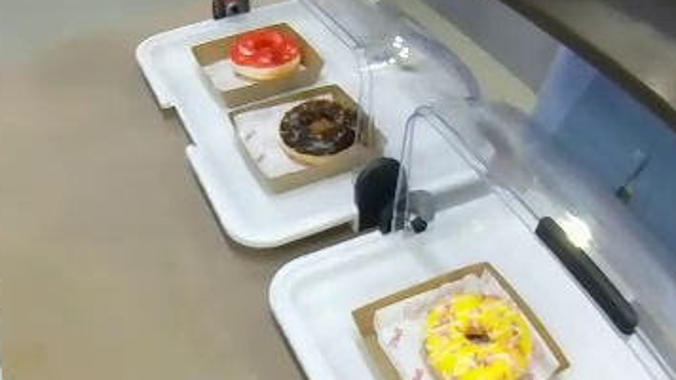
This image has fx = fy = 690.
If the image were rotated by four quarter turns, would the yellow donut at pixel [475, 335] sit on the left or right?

Right.

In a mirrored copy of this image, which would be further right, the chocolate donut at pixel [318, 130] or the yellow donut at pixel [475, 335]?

The chocolate donut.

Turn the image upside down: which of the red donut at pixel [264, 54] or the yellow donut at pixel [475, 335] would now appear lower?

The red donut.

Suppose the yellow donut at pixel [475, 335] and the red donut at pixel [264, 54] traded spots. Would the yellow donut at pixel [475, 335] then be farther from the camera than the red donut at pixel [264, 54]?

Yes.

